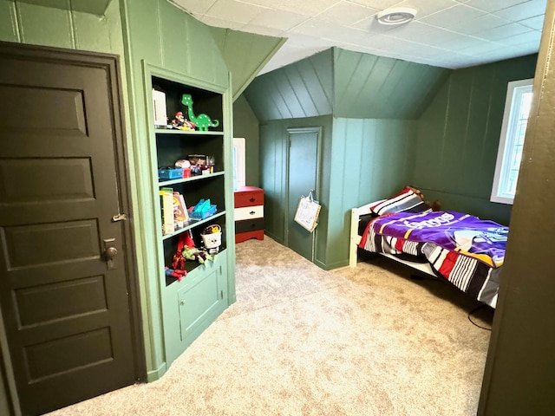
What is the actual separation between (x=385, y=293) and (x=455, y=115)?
2.08m

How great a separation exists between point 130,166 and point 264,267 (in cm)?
209

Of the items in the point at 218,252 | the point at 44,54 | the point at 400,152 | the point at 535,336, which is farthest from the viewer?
the point at 400,152

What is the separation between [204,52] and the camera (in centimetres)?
202

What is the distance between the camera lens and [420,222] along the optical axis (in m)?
3.06

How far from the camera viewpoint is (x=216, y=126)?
7.55 ft

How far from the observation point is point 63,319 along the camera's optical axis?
158cm

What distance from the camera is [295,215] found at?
375 centimetres

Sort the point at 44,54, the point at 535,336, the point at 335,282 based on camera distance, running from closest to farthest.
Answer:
the point at 535,336, the point at 44,54, the point at 335,282

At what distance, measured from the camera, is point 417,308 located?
8.55 feet

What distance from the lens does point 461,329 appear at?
2.31 metres

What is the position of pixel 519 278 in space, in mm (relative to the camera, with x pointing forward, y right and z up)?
(893, 693, -203)

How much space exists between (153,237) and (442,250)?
2194 mm

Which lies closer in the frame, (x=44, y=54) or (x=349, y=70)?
(x=44, y=54)

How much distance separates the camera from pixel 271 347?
6.95 feet

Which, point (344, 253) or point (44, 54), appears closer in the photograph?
point (44, 54)

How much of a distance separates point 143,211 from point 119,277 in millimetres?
381

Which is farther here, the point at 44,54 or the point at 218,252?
the point at 218,252

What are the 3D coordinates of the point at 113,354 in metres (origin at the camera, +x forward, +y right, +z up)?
(1.74, -0.92, -0.82)

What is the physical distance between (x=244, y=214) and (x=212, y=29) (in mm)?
2403

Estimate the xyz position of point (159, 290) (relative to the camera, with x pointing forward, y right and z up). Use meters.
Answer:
(1.83, -0.70, -0.49)

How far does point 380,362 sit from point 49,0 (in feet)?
8.31

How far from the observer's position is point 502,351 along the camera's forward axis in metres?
0.95
